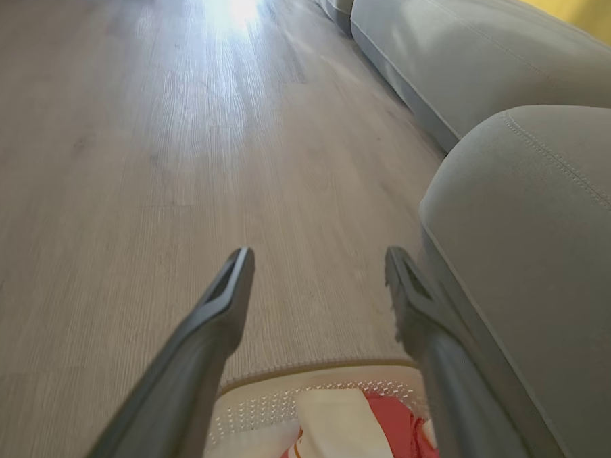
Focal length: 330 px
Please identify which of the surface at <466, 233> and the grey-green seat at <574, 268> is nearest the camera.
Answer: grey-green seat at <574, 268>
Please identify which of the surface at <366, 275> and the surface at <15, 142> is nearest the camera.
Answer: surface at <366, 275>
Please identify which of the surface at <297, 199> and the surface at <267, 54> is nearest the camera.
Answer: surface at <297, 199>
Please identify which of the surface at <511, 69> and the surface at <373, 396> is nearest the camera.
Answer: surface at <373, 396>
Say how far the surface at <373, 396> is from the grey-green seat at <574, 268>. Use inches.
Answer: 10.3
